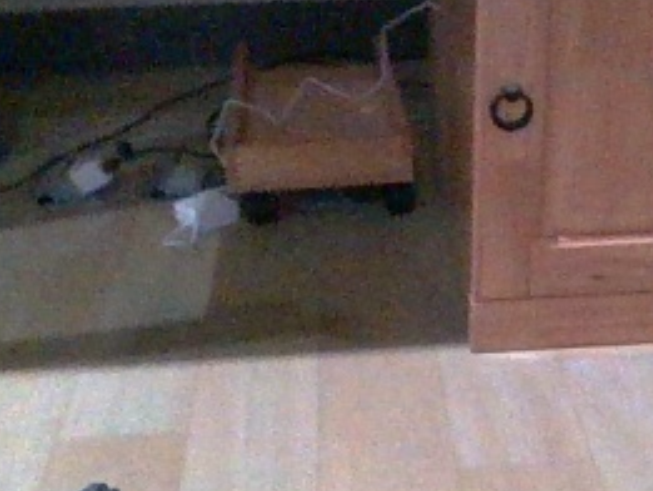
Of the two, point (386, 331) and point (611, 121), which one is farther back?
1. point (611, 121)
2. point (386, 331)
2
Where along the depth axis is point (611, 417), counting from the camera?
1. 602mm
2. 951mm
2
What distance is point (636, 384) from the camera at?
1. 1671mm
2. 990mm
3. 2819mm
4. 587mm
2
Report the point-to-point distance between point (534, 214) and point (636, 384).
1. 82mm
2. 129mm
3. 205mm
3
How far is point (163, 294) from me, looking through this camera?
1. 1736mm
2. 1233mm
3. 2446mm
2
